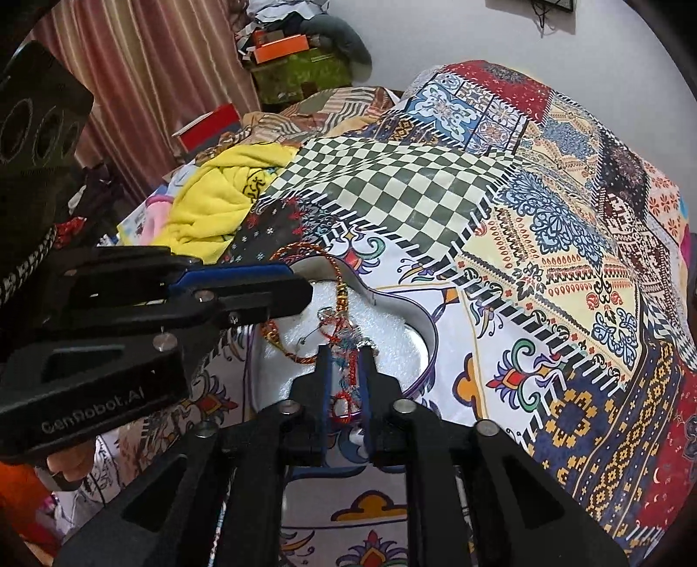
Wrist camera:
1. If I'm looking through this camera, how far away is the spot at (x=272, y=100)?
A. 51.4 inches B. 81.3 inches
A
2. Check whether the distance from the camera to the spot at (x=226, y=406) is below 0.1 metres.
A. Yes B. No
B
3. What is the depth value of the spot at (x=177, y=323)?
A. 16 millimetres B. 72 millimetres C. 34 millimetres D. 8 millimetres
B
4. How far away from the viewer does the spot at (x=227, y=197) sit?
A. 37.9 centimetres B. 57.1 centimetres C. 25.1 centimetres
A
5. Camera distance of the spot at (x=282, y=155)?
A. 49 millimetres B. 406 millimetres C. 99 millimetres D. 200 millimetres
B
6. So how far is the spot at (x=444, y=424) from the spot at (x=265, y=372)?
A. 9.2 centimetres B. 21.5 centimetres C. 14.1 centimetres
A
